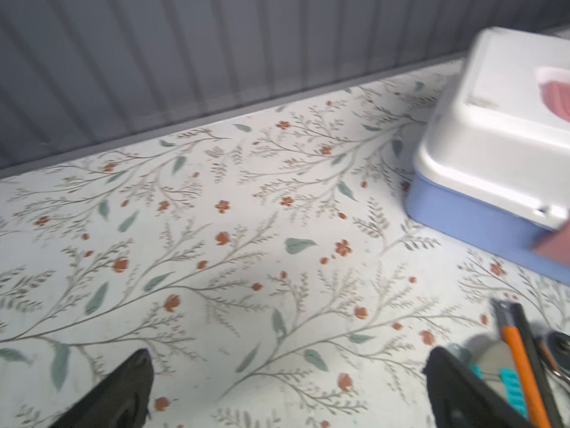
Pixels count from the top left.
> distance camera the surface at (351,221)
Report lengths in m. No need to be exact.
0.30 m
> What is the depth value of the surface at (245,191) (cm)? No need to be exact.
33 cm
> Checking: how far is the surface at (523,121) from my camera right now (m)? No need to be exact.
0.18 m
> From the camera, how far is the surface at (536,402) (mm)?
199 mm
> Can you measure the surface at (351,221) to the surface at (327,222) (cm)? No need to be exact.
3 cm
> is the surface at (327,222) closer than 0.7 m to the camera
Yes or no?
yes
